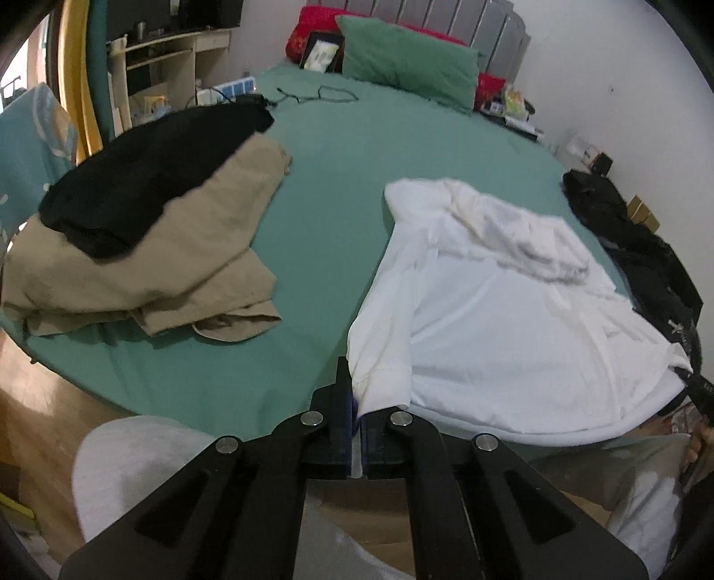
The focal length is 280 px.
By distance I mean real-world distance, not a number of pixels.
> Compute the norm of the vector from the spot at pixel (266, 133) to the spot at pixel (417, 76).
89.5 cm.
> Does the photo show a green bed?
Yes.
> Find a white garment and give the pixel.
(491, 321)
